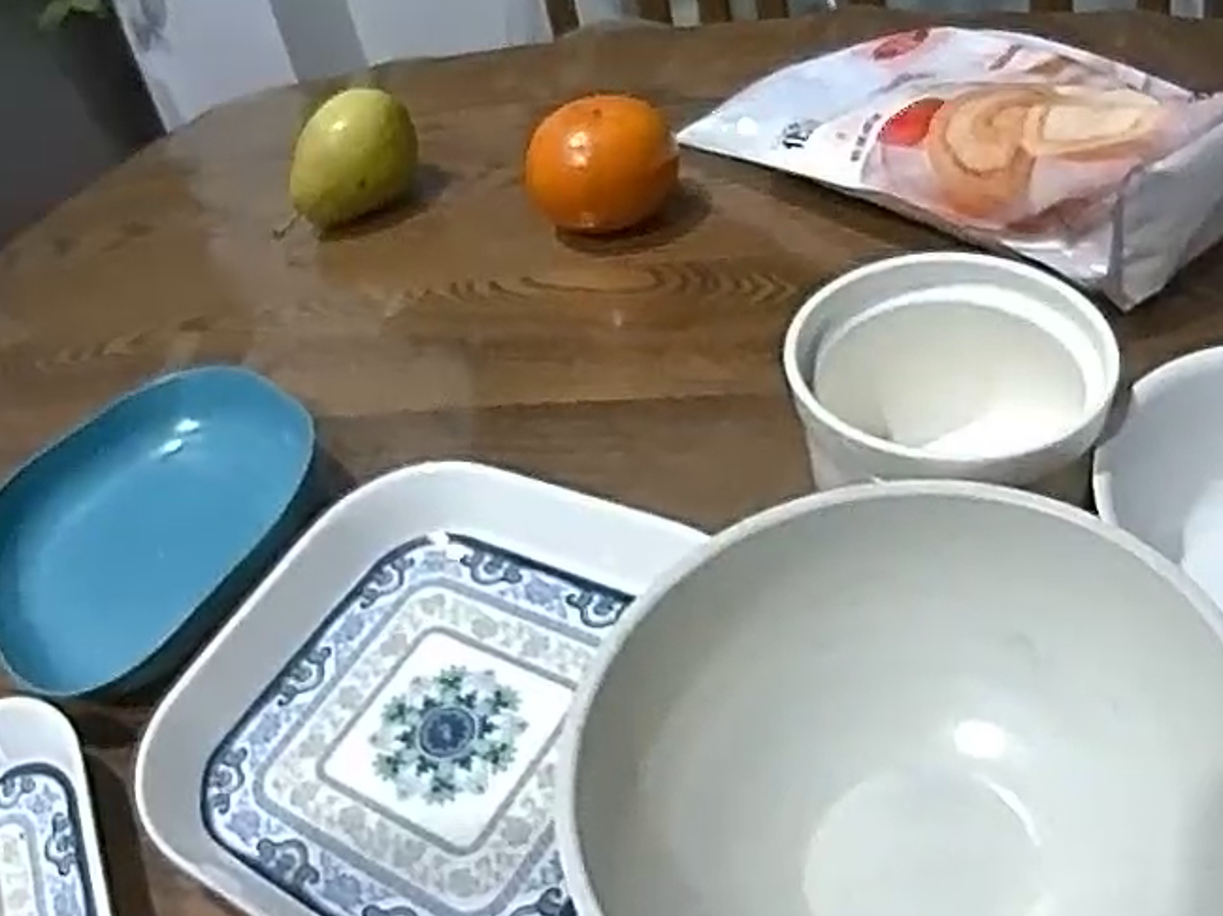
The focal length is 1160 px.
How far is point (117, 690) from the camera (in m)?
0.31
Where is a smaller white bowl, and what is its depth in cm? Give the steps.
Location: (926, 366)
Edge pixels: (782, 365), (1119, 380)
Size in the image = sqrt((1119 - 782)^2 + (380 - 365)^2) = 337 px
Actual size: about 8.6 cm
Distance from the camera = focal length * actual size / size in the image = 1160 * 8.6 / 337 = 29.6 cm
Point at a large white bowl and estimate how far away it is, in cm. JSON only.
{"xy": [926, 785], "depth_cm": 26.2}
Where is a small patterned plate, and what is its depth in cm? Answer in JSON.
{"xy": [351, 768], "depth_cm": 30.0}
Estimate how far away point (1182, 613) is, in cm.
23.6
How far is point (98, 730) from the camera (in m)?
0.33
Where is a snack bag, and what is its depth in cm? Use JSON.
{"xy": [1105, 172], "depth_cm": 33.7}
